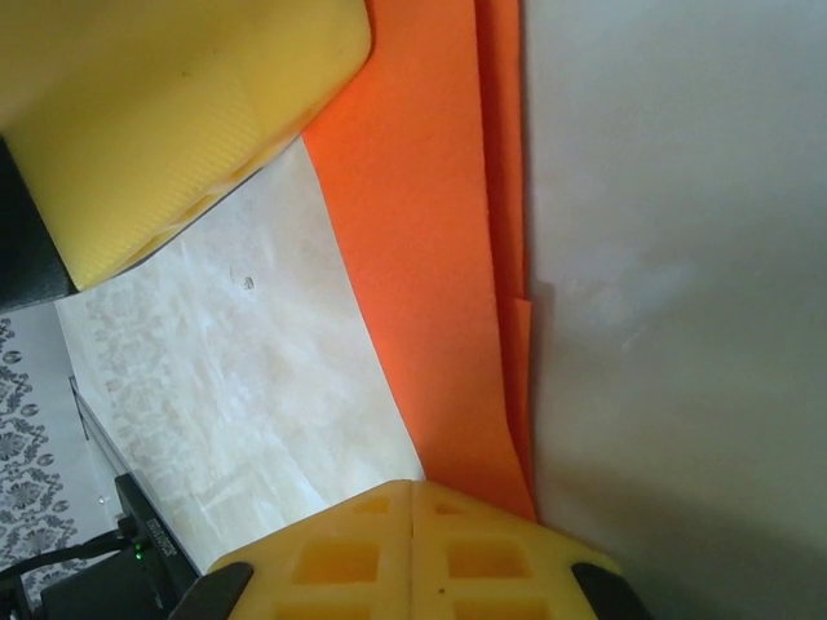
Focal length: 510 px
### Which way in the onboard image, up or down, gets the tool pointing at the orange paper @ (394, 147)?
up

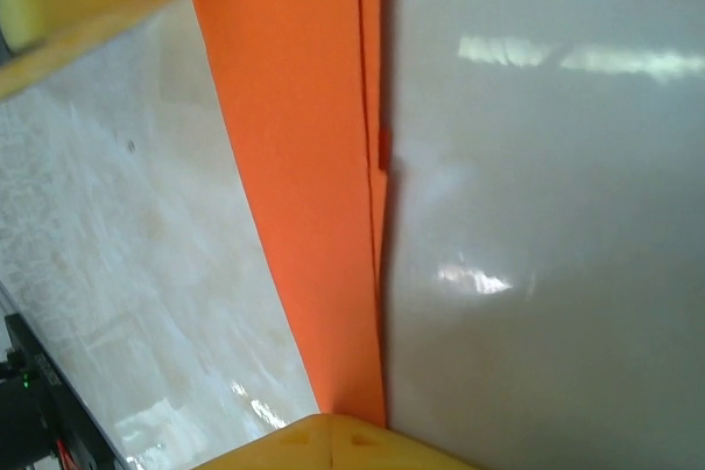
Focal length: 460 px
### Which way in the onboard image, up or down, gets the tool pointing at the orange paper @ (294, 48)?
up

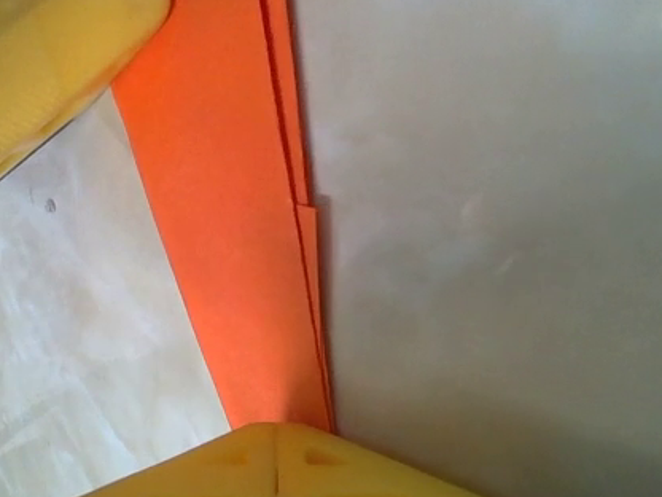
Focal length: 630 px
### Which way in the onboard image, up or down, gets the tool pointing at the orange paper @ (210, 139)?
up

